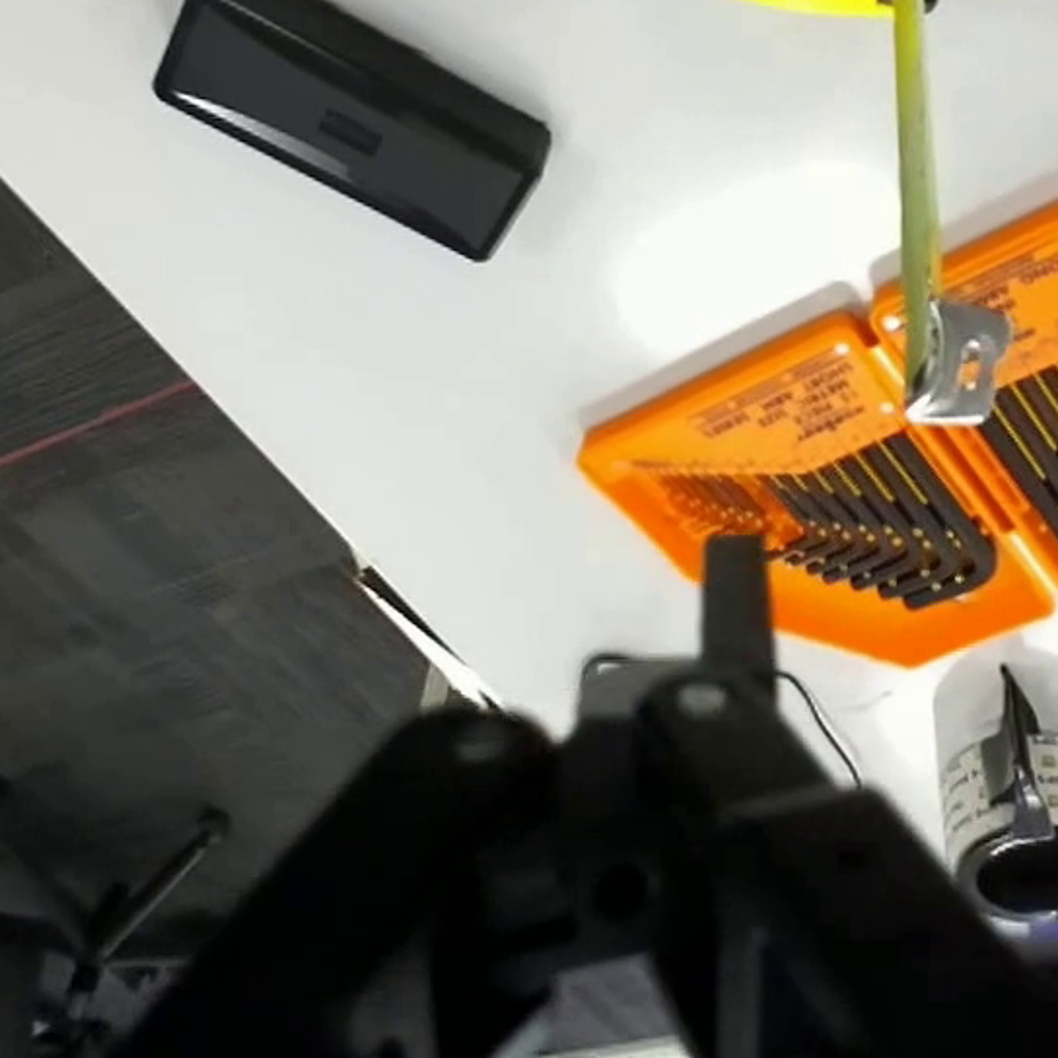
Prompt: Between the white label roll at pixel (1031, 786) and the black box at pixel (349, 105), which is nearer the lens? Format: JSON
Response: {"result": "black box"}

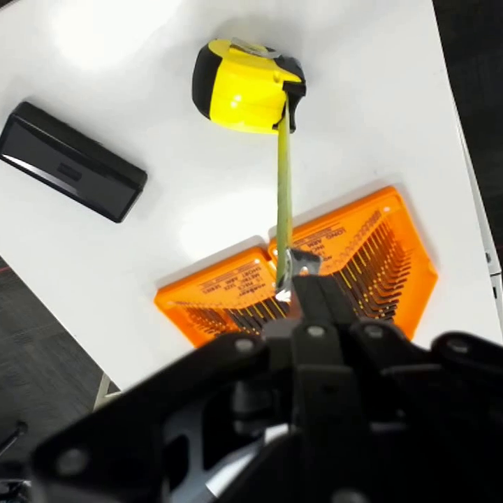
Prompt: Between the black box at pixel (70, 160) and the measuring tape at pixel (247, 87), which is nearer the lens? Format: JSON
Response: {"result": "measuring tape"}

